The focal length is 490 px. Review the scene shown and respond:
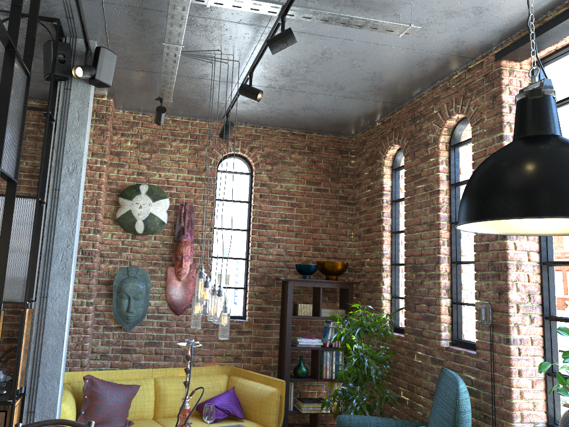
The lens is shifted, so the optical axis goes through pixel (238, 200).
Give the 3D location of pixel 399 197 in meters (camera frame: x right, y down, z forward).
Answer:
(1.57, -0.04, 4.78)

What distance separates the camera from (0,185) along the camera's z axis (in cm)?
478

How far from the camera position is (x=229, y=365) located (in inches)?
196

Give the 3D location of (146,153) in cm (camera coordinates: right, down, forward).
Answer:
(-95, -49, 511)

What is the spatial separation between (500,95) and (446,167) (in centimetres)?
80

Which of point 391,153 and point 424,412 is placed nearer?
point 424,412

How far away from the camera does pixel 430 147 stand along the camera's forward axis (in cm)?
406

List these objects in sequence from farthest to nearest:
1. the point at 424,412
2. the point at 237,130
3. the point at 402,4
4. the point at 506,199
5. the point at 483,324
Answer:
the point at 237,130
the point at 424,412
the point at 483,324
the point at 402,4
the point at 506,199

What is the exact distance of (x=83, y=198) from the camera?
15.0 ft

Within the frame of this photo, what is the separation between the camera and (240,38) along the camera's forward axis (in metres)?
3.48

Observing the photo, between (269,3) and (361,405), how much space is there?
3024mm

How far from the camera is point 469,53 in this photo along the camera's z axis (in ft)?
11.6

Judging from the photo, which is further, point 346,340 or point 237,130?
point 237,130

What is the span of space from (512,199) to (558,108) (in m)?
2.19

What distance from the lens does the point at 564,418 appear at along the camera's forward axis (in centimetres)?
256

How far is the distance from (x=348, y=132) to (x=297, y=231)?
1.26m

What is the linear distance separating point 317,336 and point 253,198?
161 cm

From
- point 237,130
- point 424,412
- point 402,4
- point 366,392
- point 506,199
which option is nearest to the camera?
point 506,199

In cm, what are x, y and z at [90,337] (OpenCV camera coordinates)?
(-135, 125, 449)

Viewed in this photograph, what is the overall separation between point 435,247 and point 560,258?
0.94 meters

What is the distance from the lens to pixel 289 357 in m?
4.76

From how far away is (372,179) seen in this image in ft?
16.6

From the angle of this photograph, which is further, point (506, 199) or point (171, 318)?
point (171, 318)
